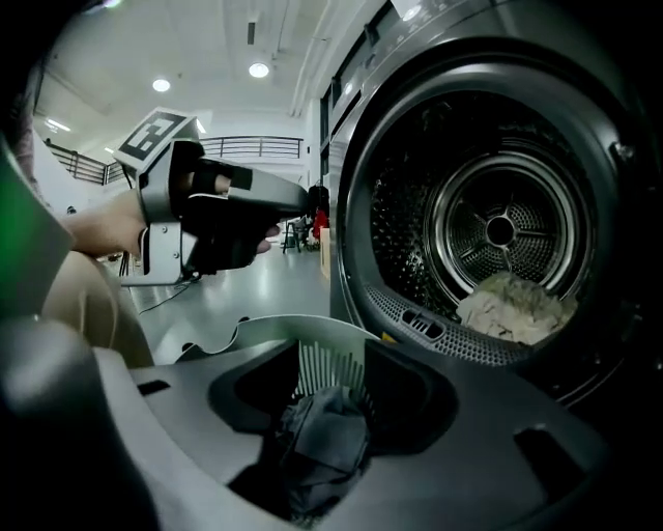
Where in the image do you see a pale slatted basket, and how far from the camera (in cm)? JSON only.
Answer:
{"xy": [280, 327], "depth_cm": 31.4}

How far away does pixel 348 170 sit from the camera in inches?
12.40

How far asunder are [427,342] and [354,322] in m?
0.17

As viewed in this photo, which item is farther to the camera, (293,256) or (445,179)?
(293,256)

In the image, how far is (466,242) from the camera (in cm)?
46.9

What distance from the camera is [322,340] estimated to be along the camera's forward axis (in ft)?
1.03

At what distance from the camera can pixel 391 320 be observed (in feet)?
0.85

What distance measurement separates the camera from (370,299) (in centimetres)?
31.6

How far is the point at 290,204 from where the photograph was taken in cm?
12.4

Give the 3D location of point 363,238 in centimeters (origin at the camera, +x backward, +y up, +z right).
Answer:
(-37.5, 6.2, 8.0)

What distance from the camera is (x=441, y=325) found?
194 mm

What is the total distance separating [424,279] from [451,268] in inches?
4.64

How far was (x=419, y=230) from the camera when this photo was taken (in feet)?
1.96

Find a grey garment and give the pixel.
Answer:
(322, 441)

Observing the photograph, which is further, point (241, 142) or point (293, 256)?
point (241, 142)

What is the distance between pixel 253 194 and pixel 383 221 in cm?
48.1

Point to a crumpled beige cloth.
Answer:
[515, 305]

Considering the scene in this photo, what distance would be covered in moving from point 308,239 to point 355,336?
3.16 metres

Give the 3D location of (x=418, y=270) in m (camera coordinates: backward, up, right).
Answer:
(-0.579, -0.027, 0.351)

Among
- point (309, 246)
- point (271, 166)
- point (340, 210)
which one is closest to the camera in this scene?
point (340, 210)
